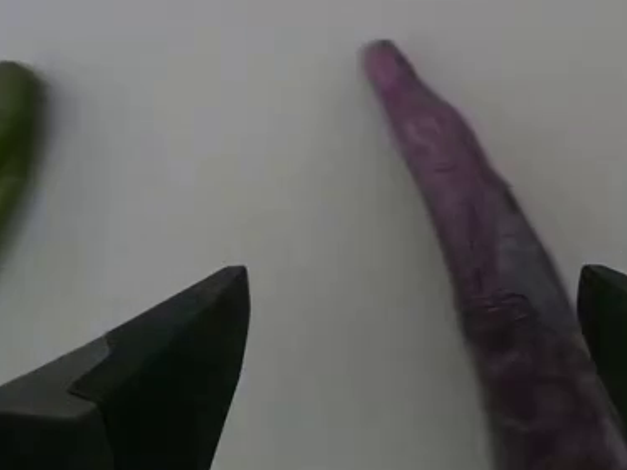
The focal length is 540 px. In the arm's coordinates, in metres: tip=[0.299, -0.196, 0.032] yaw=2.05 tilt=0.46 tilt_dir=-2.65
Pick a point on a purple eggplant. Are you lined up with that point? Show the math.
Purple eggplant: pixel (489, 261)
Spot straight below the gripper: (396, 284)
Error right in the picture ≈ 0.022 m
Error up in the picture ≈ 0.007 m
Picture right, in the arm's axes = (cos(yaw), sin(yaw)) = (cos(2.05), sin(2.05)) = (-0.461, 0.887)
Picture up, in the arm's axes = (-sin(yaw), cos(yaw)) = (-0.887, -0.461)
Move = error right × picture right + error up × picture up = 0.022 × (-0.461, 0.887) + 0.007 × (-0.887, -0.461) = (-0.016, 0.016) m
Goal = tip + move = (0.299, -0.196) + (-0.016, 0.016) = (0.283, -0.180) m
Distance to move = √((-0.016)² + 0.016²) = 0.023 m
Lined up (within 0.02 m)? 0.023 ≥ 0.02, so no
